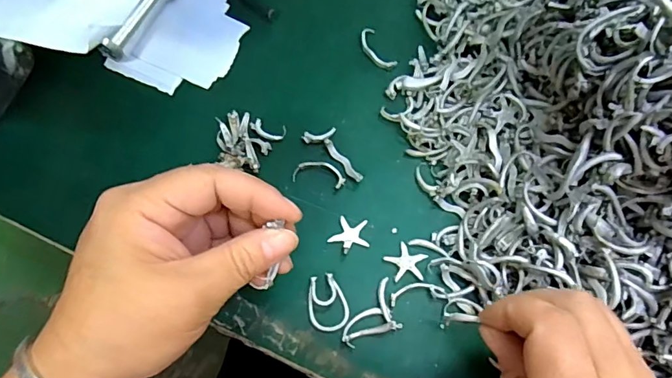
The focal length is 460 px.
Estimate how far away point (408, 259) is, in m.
0.270
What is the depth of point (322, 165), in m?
0.282
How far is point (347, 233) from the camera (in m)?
0.274
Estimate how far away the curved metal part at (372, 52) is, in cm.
30.3
